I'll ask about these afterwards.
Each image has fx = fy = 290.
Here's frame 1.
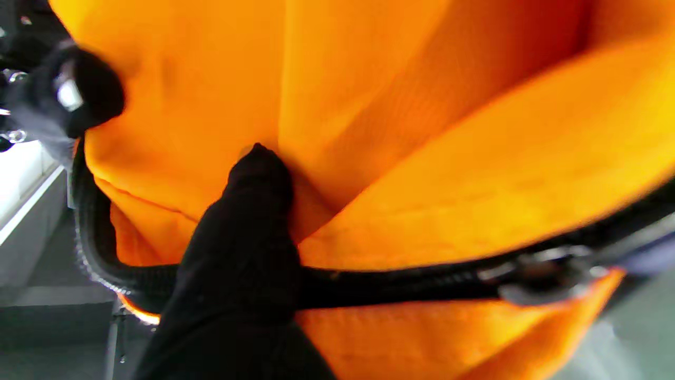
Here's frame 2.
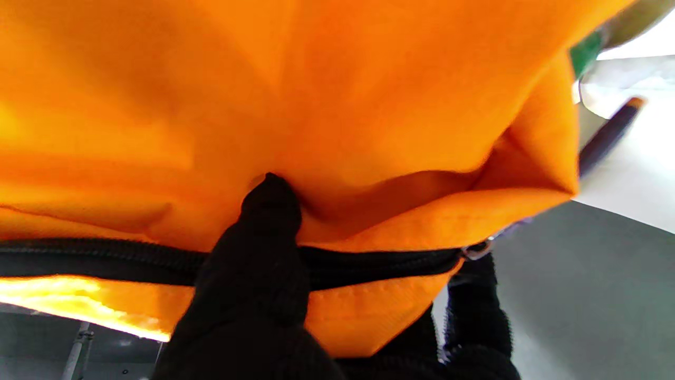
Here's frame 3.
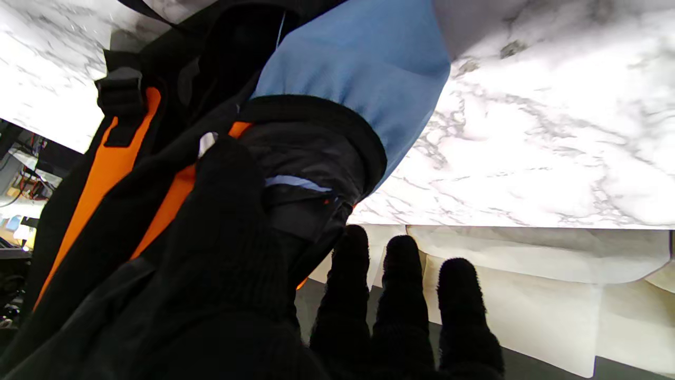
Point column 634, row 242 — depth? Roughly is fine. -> ~0.44m.
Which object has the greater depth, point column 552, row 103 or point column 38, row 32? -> Point column 38, row 32.
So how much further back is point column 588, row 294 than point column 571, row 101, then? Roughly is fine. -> ~0.29m.
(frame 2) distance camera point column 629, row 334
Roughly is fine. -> ~0.39m.
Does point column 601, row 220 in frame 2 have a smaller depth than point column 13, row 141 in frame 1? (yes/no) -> No.
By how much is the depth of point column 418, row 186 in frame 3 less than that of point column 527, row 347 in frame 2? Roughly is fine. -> 0.10m.
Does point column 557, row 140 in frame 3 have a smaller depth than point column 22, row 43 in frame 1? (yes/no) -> No.
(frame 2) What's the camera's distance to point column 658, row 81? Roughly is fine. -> ~0.43m.
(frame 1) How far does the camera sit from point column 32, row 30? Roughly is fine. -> ~0.15m.
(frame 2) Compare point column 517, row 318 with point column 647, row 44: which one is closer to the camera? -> Point column 647, row 44.
